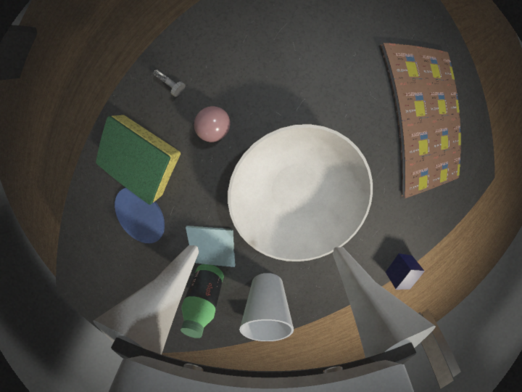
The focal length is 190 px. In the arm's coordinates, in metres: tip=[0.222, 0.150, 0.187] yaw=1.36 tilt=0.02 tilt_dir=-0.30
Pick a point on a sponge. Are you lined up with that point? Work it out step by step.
Sponge: at (136, 157)
Spot straight below the gripper: (266, 179)
Error right in the image ≈ -0.158 m
Error up in the image ≈ 0.040 m
Image right, in the arm's axes = (cos(yaw), sin(yaw)) = (cos(1.36), sin(1.36)) = (0.209, 0.978)
Image up, in the arm's axes = (-sin(yaw), cos(yaw)) = (-0.978, 0.209)
Move = error right × image right + error up × image up = -0.158 × (0.209, 0.978) + 0.040 × (-0.978, 0.209) = (-0.072, -0.146) m
New position = tip + move = (0.222, 0.150) + (-0.072, -0.146) = (0.150, 0.004) m
Length of the move = √((-0.072)² + (-0.146)²) = 0.163 m
Lined up (within 0.02 m)? 0.163 ≥ 0.02, so no
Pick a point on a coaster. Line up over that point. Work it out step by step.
Coaster: at (139, 217)
Spot straight below the gripper: (266, 179)
Error right in the image ≈ -0.205 m
Error up in the image ≈ -0.061 m
Image right, in the arm's axes = (cos(yaw), sin(yaw)) = (cos(1.36), sin(1.36)) = (0.209, 0.978)
Image up, in the arm's axes = (-sin(yaw), cos(yaw)) = (-0.978, 0.209)
Move = error right × image right + error up × image up = -0.205 × (0.209, 0.978) + (-0.061) × (-0.978, 0.209) = (0.017, -0.213) m
New position = tip + move = (0.222, 0.150) + (0.017, -0.213) = (0.239, -0.063) m
Length of the move = √(0.017² + (-0.213)²) = 0.214 m
Lined up already (within 0.02 m)? 0.214 ≥ 0.02, so no
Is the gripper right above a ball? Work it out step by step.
Ball: at (212, 123)
Spot straight below the gripper: (266, 179)
Error right in the image ≈ -0.054 m
Error up in the image ≈ 0.070 m
Image right, in the arm's axes = (cos(yaw), sin(yaw)) = (cos(1.36), sin(1.36)) = (0.209, 0.978)
Image up, in the arm's axes = (-sin(yaw), cos(yaw)) = (-0.978, 0.209)
Move = error right × image right + error up × image up = -0.054 × (0.209, 0.978) + 0.070 × (-0.978, 0.209) = (-0.080, -0.038) m
New position = tip + move = (0.222, 0.150) + (-0.080, -0.038) = (0.142, 0.112) m
Length of the move = √((-0.080)² + (-0.038)²) = 0.089 m
Lined up (within 0.02 m)? 0.089 ≥ 0.02, so no
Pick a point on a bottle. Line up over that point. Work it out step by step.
Bottle: at (200, 300)
Spot straight below the gripper: (266, 179)
Error right in the image ≈ -0.090 m
Error up in the image ≈ -0.150 m
Image right, in the arm's axes = (cos(yaw), sin(yaw)) = (cos(1.36), sin(1.36)) = (0.209, 0.978)
Image up, in the arm's axes = (-sin(yaw), cos(yaw)) = (-0.978, 0.209)
Move = error right × image right + error up × image up = -0.090 × (0.209, 0.978) + (-0.150) × (-0.978, 0.209) = (0.128, -0.119) m
New position = tip + move = (0.222, 0.150) + (0.128, -0.119) = (0.350, 0.031) m
Length of the move = √(0.128² + (-0.119)²) = 0.175 m
Lined up already (within 0.02 m)? 0.175 ≥ 0.02, so no
